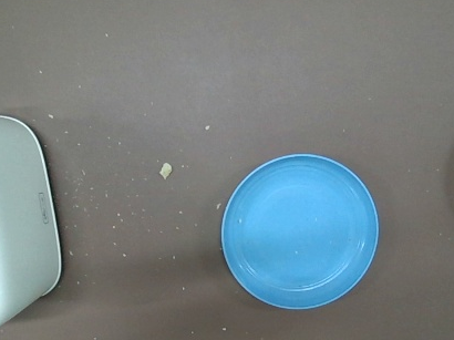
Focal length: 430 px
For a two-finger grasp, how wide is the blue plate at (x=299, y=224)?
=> About 0.199 m across.
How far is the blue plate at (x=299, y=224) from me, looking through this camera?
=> Estimated at 0.558 m.
